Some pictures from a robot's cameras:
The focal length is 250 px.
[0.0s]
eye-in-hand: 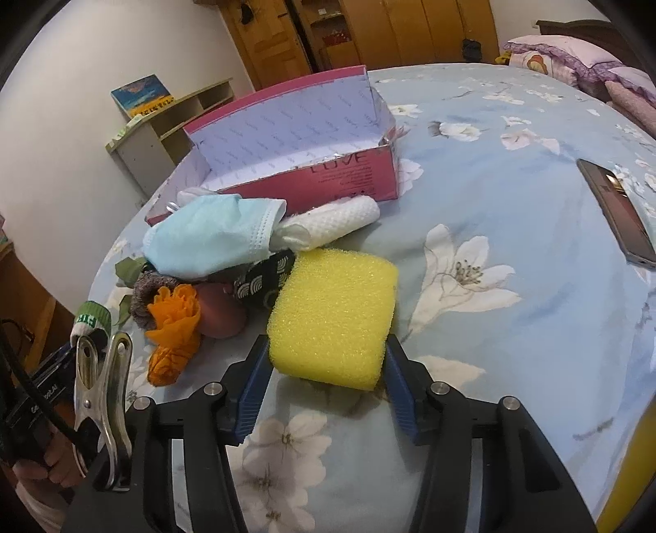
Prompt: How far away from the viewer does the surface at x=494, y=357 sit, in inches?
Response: 4.0 inches

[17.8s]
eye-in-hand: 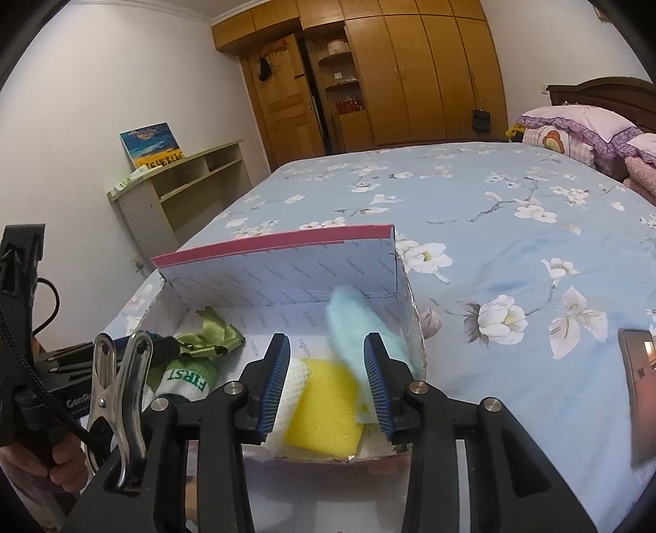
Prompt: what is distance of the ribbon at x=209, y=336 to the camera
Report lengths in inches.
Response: 8.9 inches

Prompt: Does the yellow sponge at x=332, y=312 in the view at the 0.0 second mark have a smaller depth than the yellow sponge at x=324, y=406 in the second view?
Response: yep

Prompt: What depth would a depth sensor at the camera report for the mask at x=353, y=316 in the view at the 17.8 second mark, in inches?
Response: 7.3 inches

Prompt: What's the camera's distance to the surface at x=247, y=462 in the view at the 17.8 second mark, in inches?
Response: 5.9 inches

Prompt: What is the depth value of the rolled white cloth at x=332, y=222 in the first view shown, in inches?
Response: 5.9 inches

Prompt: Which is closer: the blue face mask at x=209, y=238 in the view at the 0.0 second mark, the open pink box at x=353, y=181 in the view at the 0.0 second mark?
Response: the blue face mask

